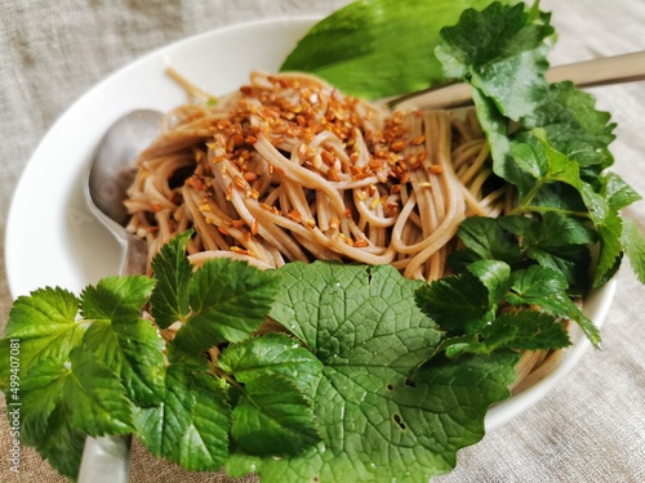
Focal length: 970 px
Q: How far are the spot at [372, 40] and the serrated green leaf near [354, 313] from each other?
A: 163 millimetres
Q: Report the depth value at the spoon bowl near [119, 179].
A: 365 millimetres
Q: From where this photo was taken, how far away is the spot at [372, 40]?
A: 409 millimetres
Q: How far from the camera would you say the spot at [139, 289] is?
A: 255 millimetres
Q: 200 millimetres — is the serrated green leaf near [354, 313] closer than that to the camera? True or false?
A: false
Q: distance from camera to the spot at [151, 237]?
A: 345 millimetres
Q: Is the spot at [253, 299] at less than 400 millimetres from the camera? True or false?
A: true
